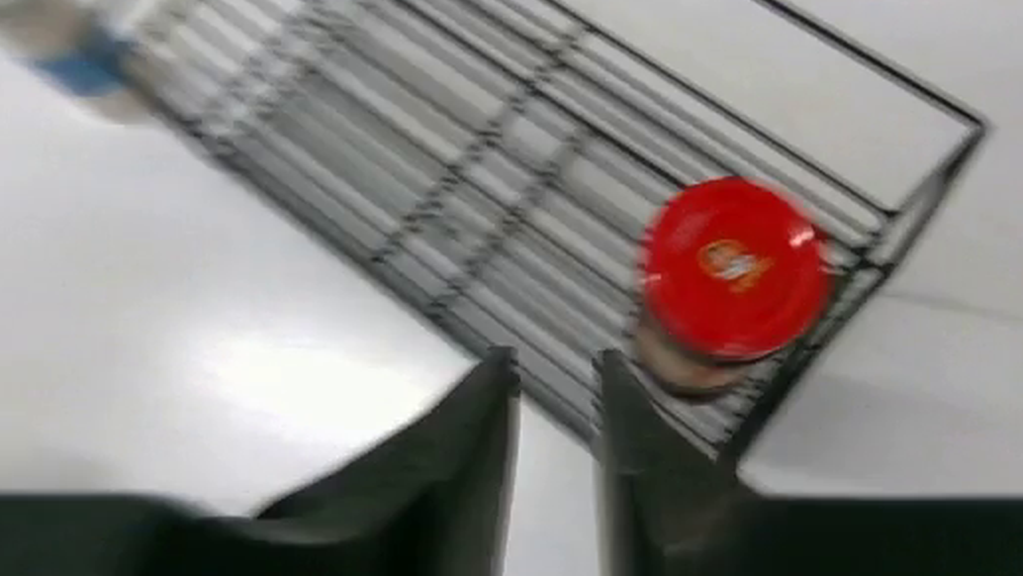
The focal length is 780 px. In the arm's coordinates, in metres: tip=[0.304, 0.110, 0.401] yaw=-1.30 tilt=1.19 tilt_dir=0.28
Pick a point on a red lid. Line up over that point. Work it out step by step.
Red lid: pixel (735, 282)
Where the gripper would land: (604, 475)
Offset right in the image ≈ 0.052 m
Offset up in the image ≈ 0.050 m
Image right, in the arm's axes = (cos(yaw), sin(yaw)) = (cos(-1.30), sin(-1.30)) = (0.267, -0.964)
Image up, in the arm's axes = (-sin(yaw), cos(yaw)) = (0.964, 0.267)
Move = offset right * image right + offset up * image up = 0.052 * (0.267, -0.964) + 0.050 * (0.964, 0.267) = (0.062, -0.037) m
Target = tip + move = (0.304, 0.110) + (0.062, -0.037) = (0.366, 0.073) m
Length of the move = sqrt(0.062^2 + (-0.037)^2) = 0.072 m
Already lined up (within 0.02 m)? 0.072 >= 0.02, so no
